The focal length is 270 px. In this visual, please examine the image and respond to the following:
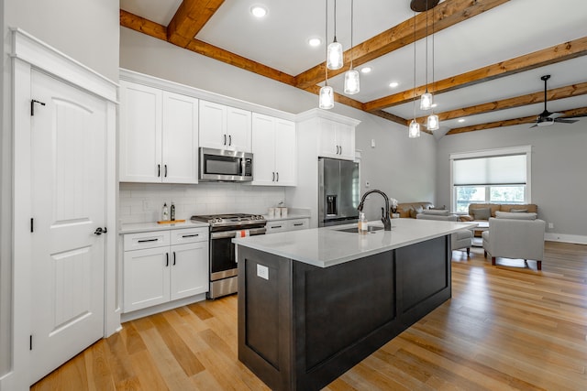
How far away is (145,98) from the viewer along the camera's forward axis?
2.93 meters

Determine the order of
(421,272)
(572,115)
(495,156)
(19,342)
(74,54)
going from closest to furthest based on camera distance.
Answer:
1. (19,342)
2. (74,54)
3. (421,272)
4. (572,115)
5. (495,156)

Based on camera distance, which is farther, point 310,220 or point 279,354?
point 310,220

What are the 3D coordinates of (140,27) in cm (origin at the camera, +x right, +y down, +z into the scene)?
(-178, -195, 318)

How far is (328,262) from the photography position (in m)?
1.40

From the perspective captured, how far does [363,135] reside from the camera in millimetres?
6148

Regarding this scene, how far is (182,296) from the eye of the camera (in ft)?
9.75

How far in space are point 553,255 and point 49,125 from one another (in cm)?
782

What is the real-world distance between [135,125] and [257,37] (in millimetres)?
1918

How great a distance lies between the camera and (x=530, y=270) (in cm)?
430

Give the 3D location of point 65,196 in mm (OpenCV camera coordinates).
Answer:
(-1701, 7, 2041)

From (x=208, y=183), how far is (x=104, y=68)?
1.75 metres

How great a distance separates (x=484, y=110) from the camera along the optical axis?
20.7 ft

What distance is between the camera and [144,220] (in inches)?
127

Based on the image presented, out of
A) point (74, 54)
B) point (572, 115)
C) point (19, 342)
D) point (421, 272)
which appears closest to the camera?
point (19, 342)

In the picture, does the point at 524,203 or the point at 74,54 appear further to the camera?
the point at 524,203

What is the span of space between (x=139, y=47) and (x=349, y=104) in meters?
3.97

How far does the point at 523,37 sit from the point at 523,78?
5.75 feet

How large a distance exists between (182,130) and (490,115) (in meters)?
7.77

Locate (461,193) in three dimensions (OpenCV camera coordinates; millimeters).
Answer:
(5259, -57, 8547)

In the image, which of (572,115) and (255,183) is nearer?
(255,183)

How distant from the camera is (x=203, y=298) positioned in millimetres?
3215

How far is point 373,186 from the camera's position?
644cm
